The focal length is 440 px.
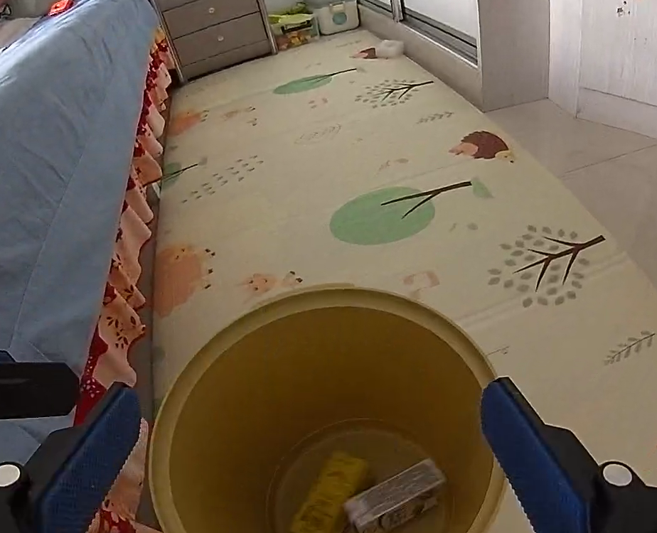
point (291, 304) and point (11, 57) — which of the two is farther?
point (11, 57)

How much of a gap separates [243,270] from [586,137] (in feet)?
2.95

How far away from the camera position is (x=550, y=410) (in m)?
0.53

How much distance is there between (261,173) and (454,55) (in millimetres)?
657

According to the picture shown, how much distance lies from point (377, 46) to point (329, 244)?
1.09 metres

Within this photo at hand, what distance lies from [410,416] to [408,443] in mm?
44

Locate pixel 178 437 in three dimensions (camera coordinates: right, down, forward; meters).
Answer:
(-0.128, 0.148, 0.341)

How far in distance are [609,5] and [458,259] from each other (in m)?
0.75

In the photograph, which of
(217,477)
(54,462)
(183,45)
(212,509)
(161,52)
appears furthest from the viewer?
(183,45)

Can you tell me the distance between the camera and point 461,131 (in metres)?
1.03

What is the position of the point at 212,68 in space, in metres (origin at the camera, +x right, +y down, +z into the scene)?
(-0.478, -0.827, 1.648)

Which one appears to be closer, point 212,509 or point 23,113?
point 212,509

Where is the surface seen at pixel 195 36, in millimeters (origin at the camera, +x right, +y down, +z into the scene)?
(-529, -931, 1533)

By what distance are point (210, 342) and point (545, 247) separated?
61.5 cm

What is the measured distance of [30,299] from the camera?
38.0 cm

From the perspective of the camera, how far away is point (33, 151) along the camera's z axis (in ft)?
1.52

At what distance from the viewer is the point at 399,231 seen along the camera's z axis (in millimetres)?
820

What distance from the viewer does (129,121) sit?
836mm

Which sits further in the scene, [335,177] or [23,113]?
[335,177]

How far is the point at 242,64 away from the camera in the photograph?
1.67 metres

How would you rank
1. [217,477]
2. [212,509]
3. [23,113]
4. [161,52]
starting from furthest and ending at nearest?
[161,52] → [23,113] → [217,477] → [212,509]

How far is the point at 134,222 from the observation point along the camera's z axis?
30.00 inches

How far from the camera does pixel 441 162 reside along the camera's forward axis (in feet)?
3.11
